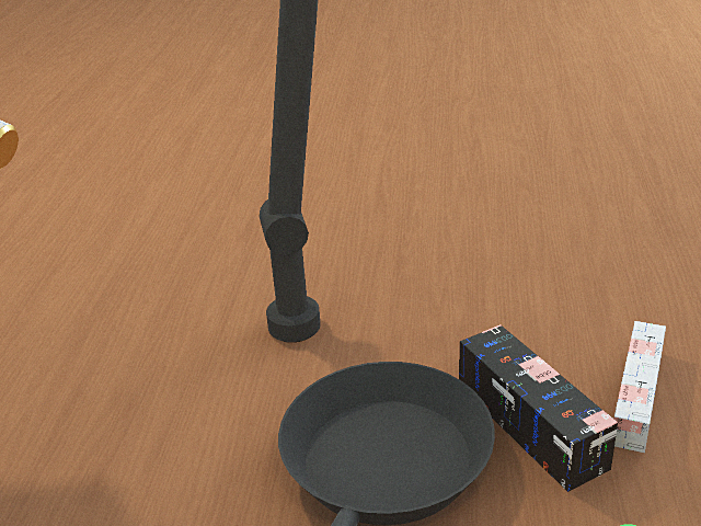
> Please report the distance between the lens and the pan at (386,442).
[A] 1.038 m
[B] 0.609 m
A
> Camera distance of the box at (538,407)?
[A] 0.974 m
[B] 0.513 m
A
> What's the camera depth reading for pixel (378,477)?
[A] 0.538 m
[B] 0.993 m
B
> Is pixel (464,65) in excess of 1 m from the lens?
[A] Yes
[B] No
A
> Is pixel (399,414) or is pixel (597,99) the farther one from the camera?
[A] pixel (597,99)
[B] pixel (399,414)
A
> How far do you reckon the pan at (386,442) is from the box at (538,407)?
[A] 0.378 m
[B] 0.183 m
B
